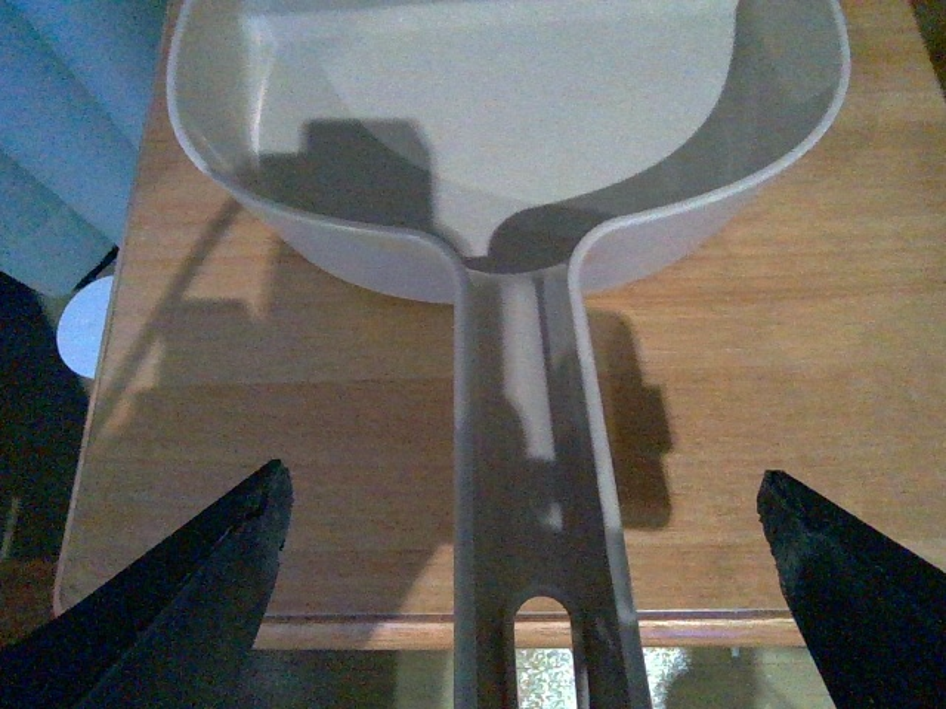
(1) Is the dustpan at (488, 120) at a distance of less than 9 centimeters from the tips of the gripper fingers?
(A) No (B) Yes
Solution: (A) No
